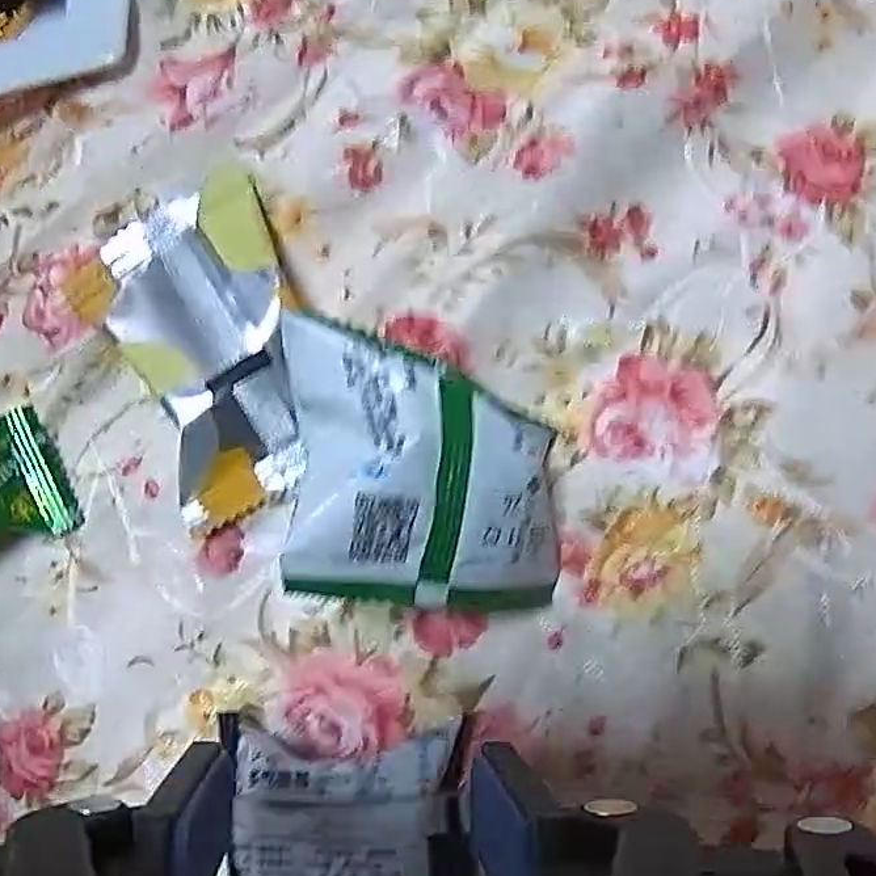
Q: Which piece, right or left, would the white snack packet @ 422,498 land in if the picture were sliced top to bottom at a point between the white snack packet @ 422,498 and the green foil candy @ 15,487?
A: right
Q: Hauling the white snack packet @ 422,498 over to the green foil candy @ 15,487, which side of the white snack packet @ 422,498 is the leading side, right or left?
A: left
